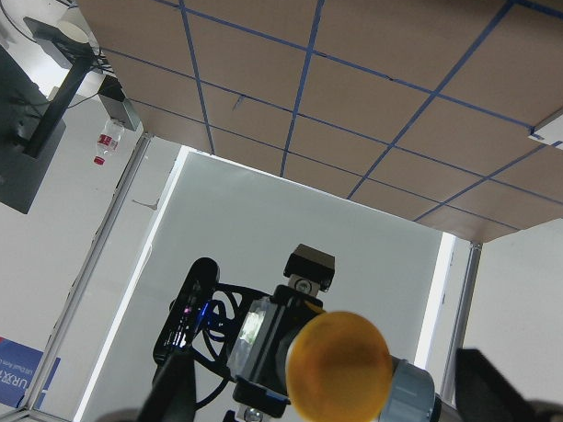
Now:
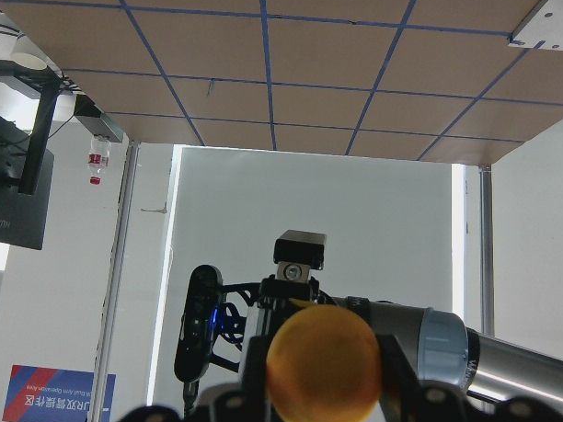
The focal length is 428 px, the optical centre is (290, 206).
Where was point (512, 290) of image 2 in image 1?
hidden
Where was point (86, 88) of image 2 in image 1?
[118, 71]
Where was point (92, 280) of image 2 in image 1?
[64, 257]
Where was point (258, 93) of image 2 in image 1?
[281, 119]
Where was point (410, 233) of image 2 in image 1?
[388, 290]
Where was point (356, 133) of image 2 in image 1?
[363, 181]
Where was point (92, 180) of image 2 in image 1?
[96, 160]
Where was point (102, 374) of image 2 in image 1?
[52, 355]
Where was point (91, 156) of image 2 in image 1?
[102, 136]
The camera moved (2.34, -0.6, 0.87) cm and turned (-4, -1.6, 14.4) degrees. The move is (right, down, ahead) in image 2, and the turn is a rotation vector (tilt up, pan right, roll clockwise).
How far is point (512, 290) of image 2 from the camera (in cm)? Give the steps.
Match in image 1: hidden, so can't triangulate
Estimated depth ≈ 241.8 cm
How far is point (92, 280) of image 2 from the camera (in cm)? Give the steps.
Match in image 1: (64, 257)
Lens distortion: small
Corrected for the turn = (64, 257) rotated by (4, 1.6, -14.4) degrees = (97, 278)
Disparity in x = 97 − 92 = 5 px, too small to triangulate
Estimated depth ≈ 243.2 cm
